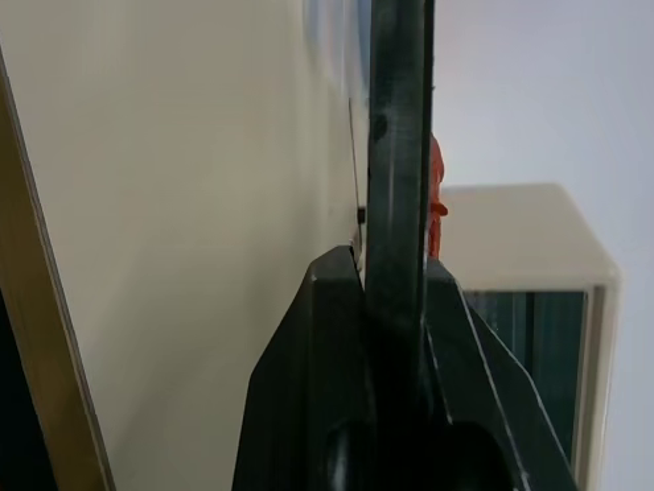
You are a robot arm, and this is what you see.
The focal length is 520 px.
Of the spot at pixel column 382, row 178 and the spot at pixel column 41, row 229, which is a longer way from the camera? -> spot at pixel column 41, row 229
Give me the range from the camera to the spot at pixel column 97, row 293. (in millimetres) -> 96
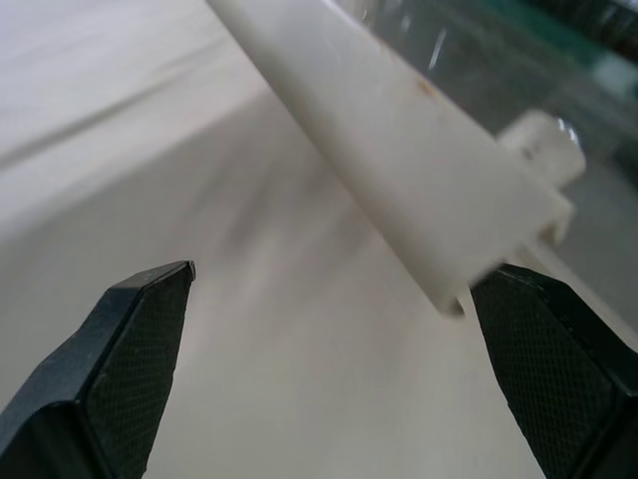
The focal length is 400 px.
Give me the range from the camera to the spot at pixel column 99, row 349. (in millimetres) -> 61
